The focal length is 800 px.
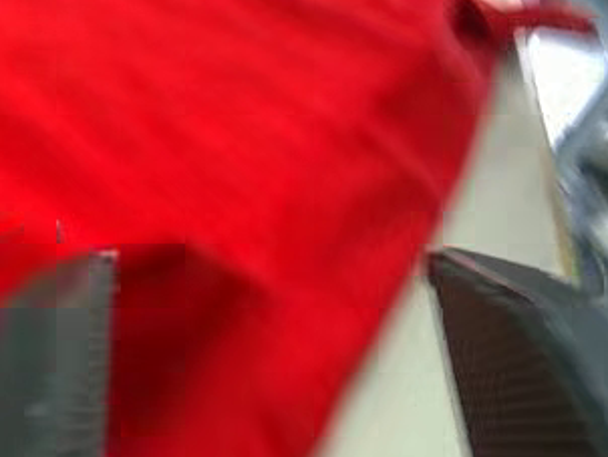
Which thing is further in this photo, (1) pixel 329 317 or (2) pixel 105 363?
(1) pixel 329 317

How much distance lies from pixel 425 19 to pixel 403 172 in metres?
0.115

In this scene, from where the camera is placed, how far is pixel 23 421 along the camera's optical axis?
0.198 feet

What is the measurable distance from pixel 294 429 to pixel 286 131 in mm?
117

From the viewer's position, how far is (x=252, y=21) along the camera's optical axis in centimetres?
32.3

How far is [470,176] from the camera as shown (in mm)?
302

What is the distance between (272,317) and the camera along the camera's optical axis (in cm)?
20.8

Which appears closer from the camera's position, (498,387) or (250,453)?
(498,387)

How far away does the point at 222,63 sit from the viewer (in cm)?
29.3

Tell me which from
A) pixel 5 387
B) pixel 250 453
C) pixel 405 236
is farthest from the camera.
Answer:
pixel 405 236

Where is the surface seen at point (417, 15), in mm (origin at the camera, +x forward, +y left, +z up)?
(368, -51, 97)

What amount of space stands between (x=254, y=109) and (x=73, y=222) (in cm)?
8.8

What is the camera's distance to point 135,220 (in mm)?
221

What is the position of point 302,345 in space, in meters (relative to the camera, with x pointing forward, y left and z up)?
(0.204, 0.001, -0.029)

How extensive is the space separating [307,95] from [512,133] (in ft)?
0.299

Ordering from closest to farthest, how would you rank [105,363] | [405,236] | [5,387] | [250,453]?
[5,387] → [105,363] → [250,453] → [405,236]

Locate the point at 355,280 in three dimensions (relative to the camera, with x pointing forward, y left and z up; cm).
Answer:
(23.3, -1.4, -1.5)

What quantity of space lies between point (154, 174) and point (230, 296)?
0.052 meters

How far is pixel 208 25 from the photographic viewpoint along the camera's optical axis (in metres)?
0.309

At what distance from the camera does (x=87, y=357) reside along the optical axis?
0.074 metres

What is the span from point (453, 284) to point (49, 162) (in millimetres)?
161

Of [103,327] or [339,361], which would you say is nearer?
[103,327]

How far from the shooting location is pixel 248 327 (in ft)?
0.664
